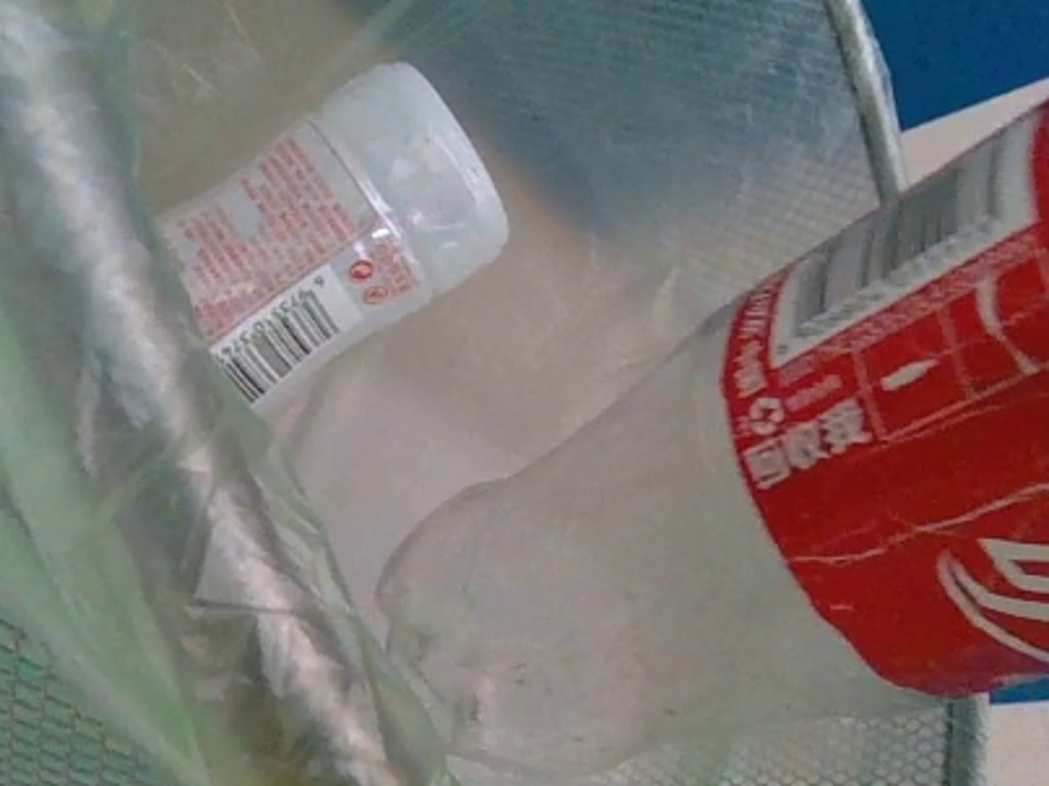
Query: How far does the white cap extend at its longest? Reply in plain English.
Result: Somewhere around 2.0 inches.
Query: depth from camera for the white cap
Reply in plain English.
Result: 9.2 inches, roughly.
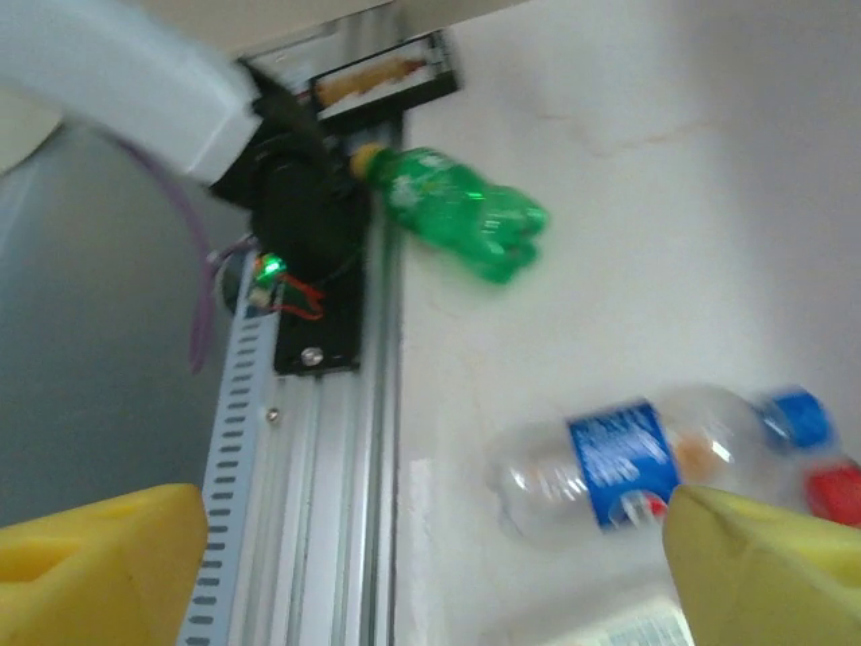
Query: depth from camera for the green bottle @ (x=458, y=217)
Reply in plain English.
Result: 13.5 inches, roughly.
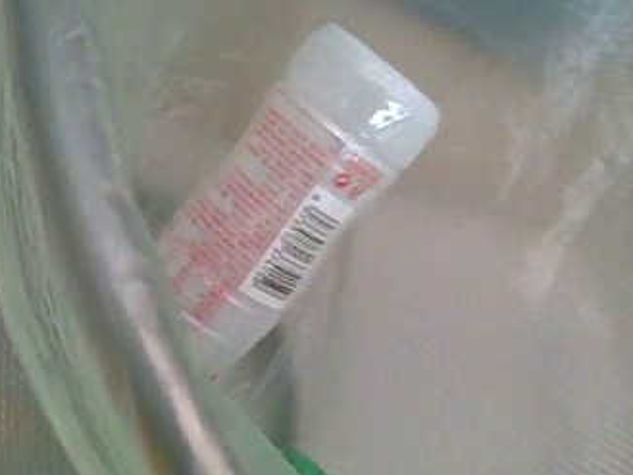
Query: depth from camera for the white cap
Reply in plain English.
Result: 9.5 inches, roughly.
